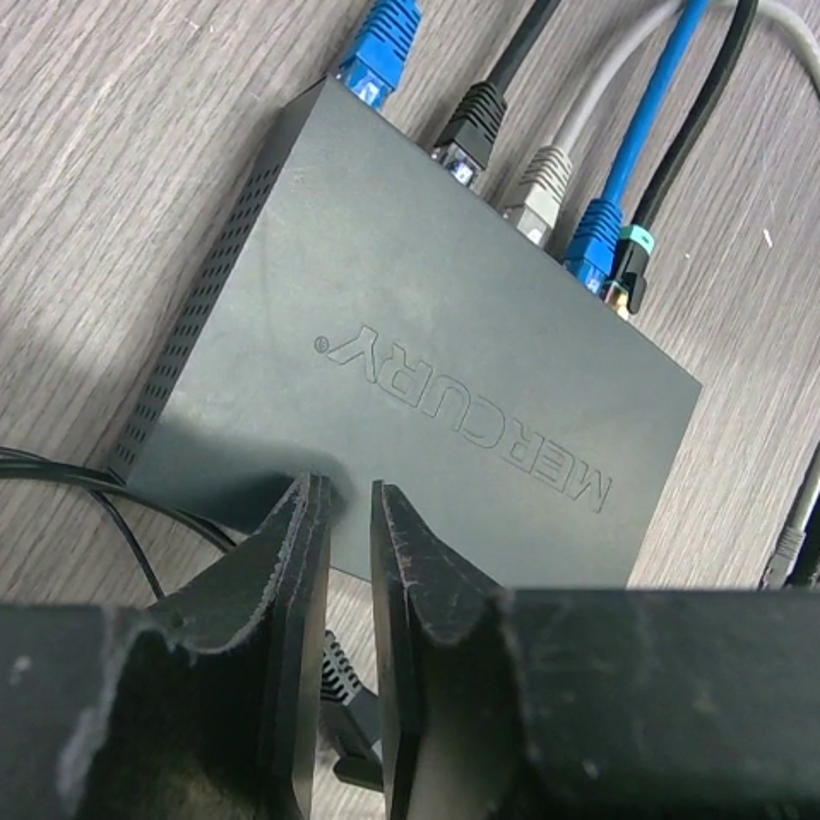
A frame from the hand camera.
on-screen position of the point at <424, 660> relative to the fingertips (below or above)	below
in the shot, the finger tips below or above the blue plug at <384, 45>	below
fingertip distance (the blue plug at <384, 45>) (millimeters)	108
